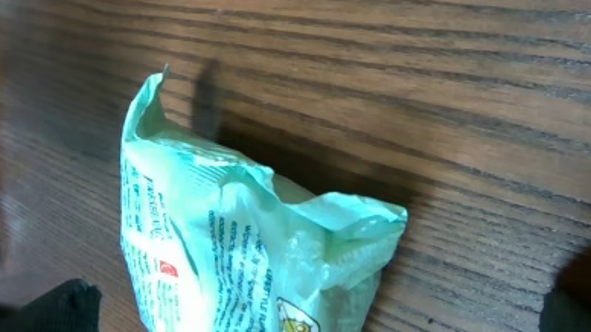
1. Along the line the hand is pointing, how far ahead of the fingertips does the teal packet lie, in m? Leave out the unit.
0.015
2. Gripper needs to face the teal packet. What's the shift across and up/down, in m? Leave out the unit. Positive means right and up.
(-0.017, +0.000)
